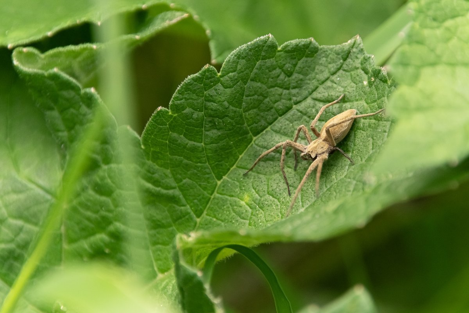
Need depth of the spider @ (316, 145) from the camera. Answer in centimetres. Digits only. 13.4
Tell me how far into the scene the surface at (192, 92) sits, measured from the camera. Answer in centimetres. Digits only. 12.6
Give an estimate of the distance between the spider @ (316, 145) and the surface at (444, 4). Answer in centimetres. Digits only. 3.9
For this image, determine the depth of the surface at (228, 204). Answer in centimetres. Digits only. 12.7
